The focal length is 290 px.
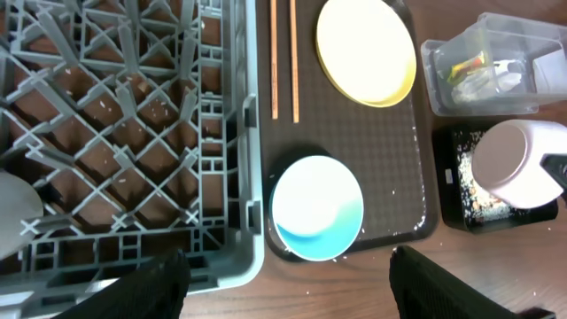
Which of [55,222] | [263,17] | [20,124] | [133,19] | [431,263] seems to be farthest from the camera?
[263,17]

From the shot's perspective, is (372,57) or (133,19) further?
(372,57)

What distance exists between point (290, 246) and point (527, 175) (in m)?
0.291

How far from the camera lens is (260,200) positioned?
0.828 ft

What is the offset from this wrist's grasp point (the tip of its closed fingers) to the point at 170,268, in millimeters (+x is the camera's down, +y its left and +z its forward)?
(0, 35, -7)

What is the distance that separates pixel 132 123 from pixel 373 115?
0.329 metres

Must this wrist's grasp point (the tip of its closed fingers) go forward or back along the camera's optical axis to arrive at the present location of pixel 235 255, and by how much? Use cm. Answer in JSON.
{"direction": "forward", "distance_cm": 18.7}

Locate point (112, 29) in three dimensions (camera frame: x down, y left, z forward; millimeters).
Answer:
(-137, 181, 299)

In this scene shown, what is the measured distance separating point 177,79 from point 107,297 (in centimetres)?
30.0

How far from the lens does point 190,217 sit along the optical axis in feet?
1.007

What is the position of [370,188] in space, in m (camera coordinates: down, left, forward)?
(0.041, -0.124, 0.421)

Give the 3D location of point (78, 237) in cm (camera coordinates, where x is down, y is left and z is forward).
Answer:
(7.2, 19.4, 26.7)

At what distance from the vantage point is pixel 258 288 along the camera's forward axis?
341mm

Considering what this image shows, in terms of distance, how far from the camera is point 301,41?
1.335 feet

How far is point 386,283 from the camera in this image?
0.414 m

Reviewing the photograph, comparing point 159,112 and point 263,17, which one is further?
point 263,17

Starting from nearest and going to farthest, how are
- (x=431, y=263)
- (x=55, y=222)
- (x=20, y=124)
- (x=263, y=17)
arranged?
1. (x=431, y=263)
2. (x=55, y=222)
3. (x=20, y=124)
4. (x=263, y=17)

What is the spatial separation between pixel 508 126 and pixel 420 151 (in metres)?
0.128

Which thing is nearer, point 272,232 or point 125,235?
point 125,235

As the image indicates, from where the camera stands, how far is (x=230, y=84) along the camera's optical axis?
313 millimetres

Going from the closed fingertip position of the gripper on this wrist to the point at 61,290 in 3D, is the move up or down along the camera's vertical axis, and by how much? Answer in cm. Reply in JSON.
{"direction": "down", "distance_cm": 6.4}

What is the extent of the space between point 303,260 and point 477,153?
0.285m

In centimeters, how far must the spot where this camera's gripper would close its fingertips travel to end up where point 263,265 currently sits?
26.9

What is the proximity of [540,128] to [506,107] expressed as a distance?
0.253 meters

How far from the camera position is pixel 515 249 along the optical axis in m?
0.540

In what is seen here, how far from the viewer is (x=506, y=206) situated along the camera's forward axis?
0.534 meters

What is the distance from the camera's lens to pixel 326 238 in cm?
36.2
